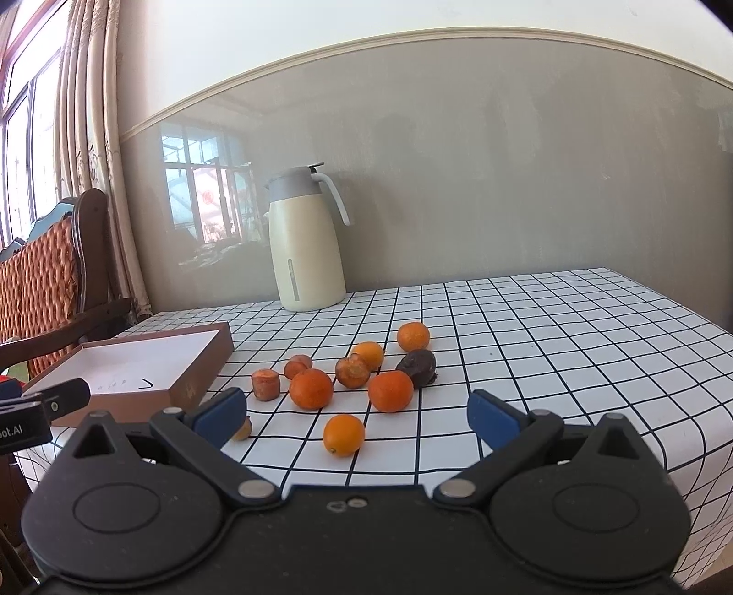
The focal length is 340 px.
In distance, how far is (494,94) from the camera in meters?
0.58

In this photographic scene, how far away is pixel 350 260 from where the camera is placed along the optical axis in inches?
29.17

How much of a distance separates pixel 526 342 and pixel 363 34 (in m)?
0.72

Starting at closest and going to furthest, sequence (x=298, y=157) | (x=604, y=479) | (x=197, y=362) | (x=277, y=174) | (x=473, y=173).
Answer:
(x=604, y=479), (x=197, y=362), (x=277, y=174), (x=473, y=173), (x=298, y=157)

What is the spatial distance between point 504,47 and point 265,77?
551 millimetres

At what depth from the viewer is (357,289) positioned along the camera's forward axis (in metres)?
0.76

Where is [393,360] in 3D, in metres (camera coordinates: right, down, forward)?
(0.041, 0.058, 0.397)

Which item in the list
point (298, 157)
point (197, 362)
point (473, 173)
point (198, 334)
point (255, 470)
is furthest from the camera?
point (298, 157)

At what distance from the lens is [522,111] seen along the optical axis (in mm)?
573

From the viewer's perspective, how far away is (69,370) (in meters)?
0.44

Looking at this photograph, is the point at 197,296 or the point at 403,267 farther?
the point at 197,296

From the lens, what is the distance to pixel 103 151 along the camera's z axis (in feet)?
2.35

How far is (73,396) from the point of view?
150 millimetres

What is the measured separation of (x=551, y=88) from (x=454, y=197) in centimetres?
35.9

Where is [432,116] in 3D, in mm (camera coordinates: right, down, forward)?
(154, -405, 617)

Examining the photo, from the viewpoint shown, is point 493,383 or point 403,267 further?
point 403,267

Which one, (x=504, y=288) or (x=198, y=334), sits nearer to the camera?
(x=198, y=334)

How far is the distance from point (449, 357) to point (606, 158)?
2.042ft

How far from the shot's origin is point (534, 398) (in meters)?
0.27

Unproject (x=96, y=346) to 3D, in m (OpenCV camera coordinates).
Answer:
(-0.477, 0.066, 0.488)

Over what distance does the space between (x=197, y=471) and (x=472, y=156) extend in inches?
28.33

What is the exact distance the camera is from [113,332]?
0.76 metres

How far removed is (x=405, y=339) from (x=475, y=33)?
2.261ft
